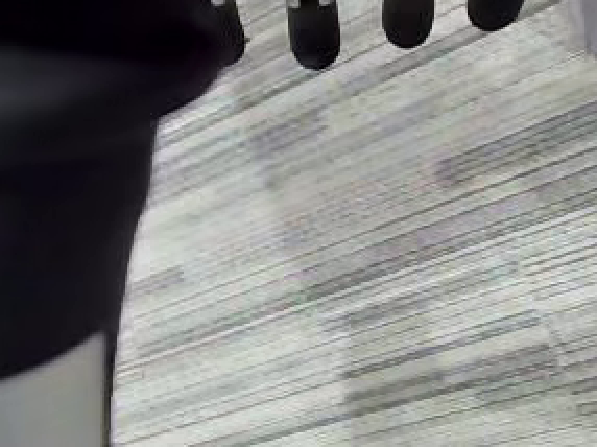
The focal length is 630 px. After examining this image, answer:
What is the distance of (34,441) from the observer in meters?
0.067

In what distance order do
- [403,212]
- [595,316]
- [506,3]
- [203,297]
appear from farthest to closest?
[203,297] → [403,212] → [595,316] → [506,3]

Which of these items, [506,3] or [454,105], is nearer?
[506,3]

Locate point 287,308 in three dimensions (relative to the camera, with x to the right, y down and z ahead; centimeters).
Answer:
(-1.3, 9.2, 70.8)

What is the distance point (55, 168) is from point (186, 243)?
71.9cm

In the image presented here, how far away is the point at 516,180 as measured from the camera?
23.62 inches

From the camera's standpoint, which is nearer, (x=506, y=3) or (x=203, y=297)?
(x=506, y=3)

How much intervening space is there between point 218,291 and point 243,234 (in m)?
0.073

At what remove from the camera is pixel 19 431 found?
2.57 inches

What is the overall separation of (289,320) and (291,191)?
0.466 ft

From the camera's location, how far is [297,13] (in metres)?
0.163

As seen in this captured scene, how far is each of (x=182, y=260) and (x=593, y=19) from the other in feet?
1.678

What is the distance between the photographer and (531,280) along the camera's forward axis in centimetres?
59.6

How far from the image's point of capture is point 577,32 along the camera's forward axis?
1.876 ft

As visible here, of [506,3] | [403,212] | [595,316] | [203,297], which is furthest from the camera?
[203,297]

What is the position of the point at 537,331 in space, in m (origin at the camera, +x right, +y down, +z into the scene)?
(0.224, 0.100, 0.594)

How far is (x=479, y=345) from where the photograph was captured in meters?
0.617

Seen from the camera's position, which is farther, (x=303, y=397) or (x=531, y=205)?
(x=303, y=397)

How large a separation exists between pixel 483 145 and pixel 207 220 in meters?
0.328

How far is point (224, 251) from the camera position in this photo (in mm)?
741

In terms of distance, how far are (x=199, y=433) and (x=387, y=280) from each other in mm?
289

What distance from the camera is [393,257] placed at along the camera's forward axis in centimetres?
65.5

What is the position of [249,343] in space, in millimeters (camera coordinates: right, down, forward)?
(-55, 133, 727)
